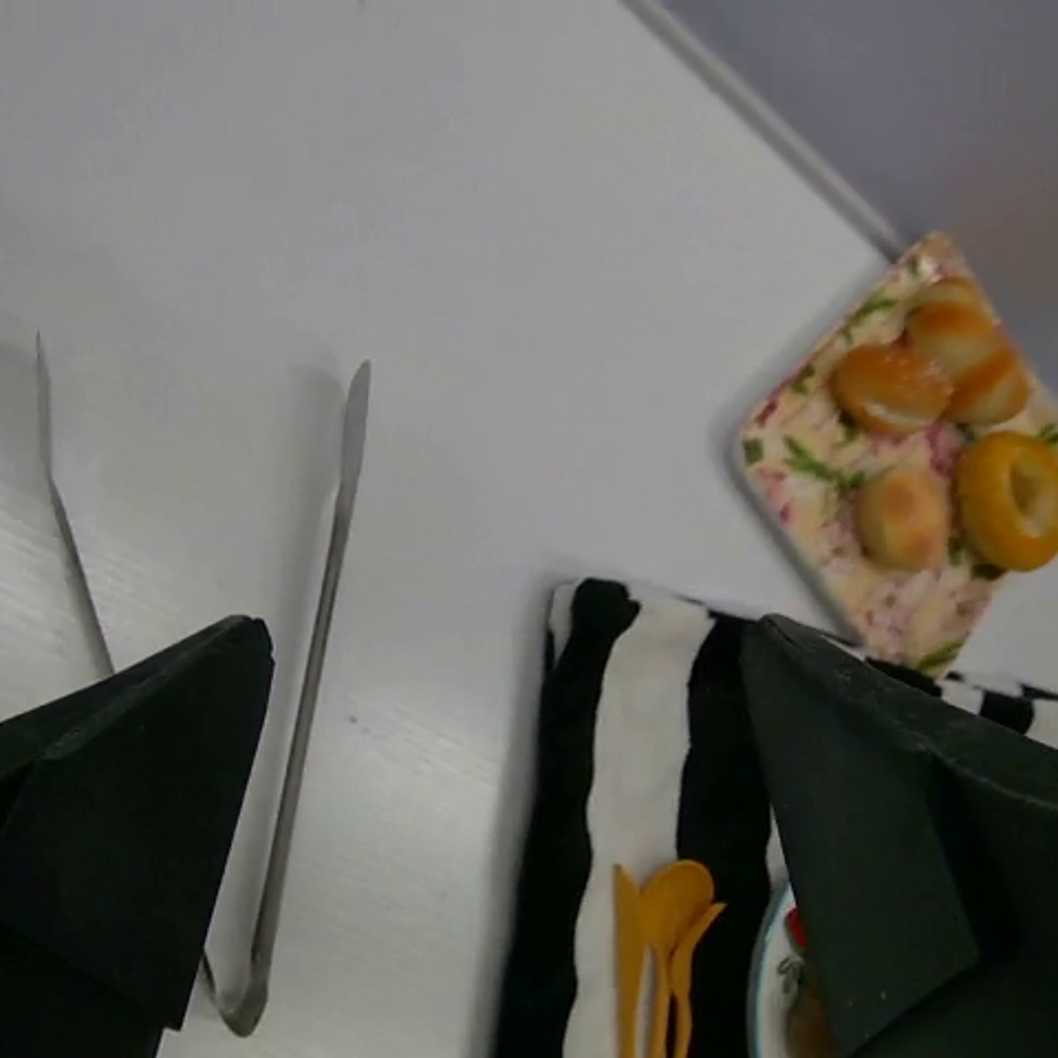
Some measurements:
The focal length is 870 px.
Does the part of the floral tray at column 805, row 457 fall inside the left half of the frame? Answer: no
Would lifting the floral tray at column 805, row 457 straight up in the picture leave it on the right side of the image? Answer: yes
